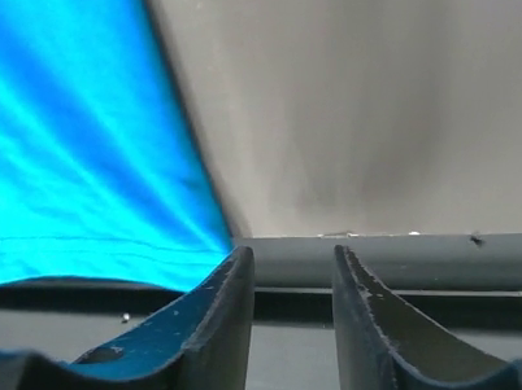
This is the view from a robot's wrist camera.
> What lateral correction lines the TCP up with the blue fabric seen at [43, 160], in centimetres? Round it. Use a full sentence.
To be in line with the blue fabric seen at [43, 160], the fingertips should slide 9 cm left.
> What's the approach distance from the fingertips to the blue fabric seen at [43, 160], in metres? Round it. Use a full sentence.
Only counting the approach direction, the blue fabric seen at [43, 160] is forward of the fingertip plane by 0.04 m.
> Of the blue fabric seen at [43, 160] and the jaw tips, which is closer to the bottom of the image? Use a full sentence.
The jaw tips are closer to the bottom edge than the blue fabric seen at [43, 160].
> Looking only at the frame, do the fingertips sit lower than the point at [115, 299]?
No.
